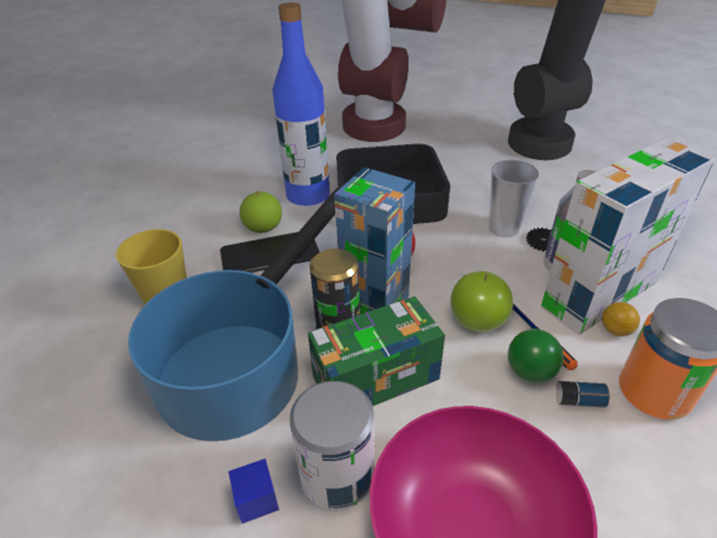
At what distance from the camera does point (522, 372) appear?
[A] 59.3 centimetres
[B] 34.4 centimetres
[C] 19.9 centimetres
[A]
Can you tell how far the phone at (260, 253) is from the camera?
[A] 79.6 centimetres
[B] 50.1 centimetres
[A]
is the camera less than 100 centimetres away from the cup at (150, 254)
[A] No
[B] Yes
[B]
Hey, which is nearer the camera, point (378, 97) or point (202, 400)?
[A] point (202, 400)
[B] point (378, 97)
[A]
Based on this photo, what's the distance between the block at (253, 491) and the phone at (260, 253)?
[A] 38.0 centimetres
[B] 64.3 centimetres
[C] 108.7 centimetres
[D] 22.5 centimetres
[A]
What's the depth to the box at (380, 350)?
[A] 222.9 centimetres
[B] 56.0 centimetres
[C] 111.7 centimetres
[D] 28.1 centimetres
[B]
